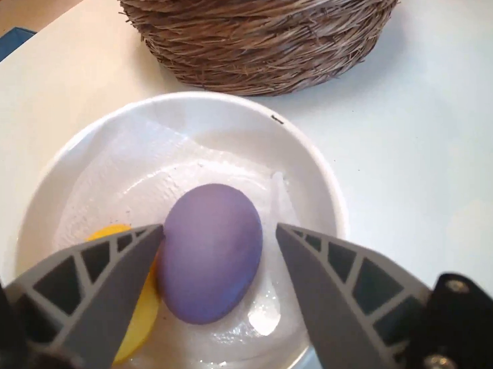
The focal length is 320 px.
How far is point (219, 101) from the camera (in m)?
0.159
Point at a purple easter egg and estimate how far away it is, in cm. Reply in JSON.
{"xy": [212, 262], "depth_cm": 10.9}
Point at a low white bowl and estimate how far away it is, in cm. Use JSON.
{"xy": [301, 161], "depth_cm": 14.2}
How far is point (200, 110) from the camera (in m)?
0.164
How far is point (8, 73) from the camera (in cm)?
29.8
